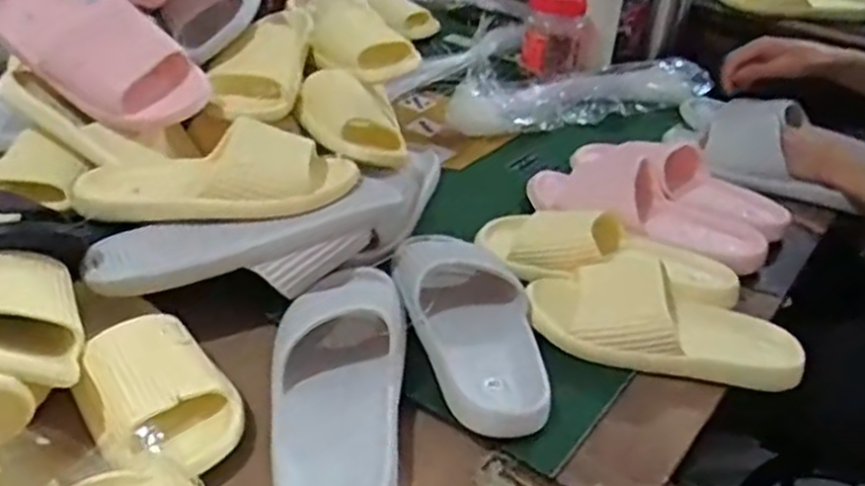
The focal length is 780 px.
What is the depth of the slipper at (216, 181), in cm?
70.3
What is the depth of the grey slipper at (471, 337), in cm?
67.0
